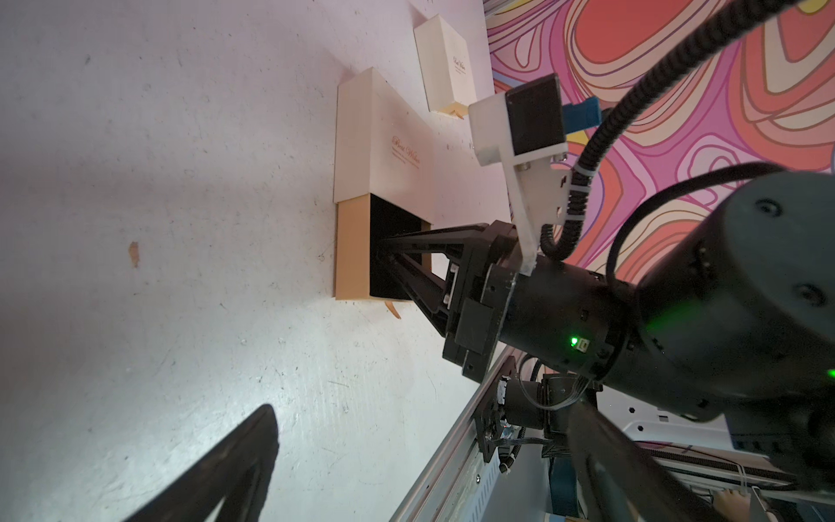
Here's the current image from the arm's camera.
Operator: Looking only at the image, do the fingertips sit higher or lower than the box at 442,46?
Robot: The fingertips are lower in the image.
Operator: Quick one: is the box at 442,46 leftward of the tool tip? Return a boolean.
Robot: false
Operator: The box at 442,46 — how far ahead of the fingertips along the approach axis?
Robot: Around 35 centimetres forward.
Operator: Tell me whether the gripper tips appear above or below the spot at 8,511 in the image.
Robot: The gripper tips appear above the spot at 8,511 in the image.
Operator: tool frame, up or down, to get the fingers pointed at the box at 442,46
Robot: Shift up.
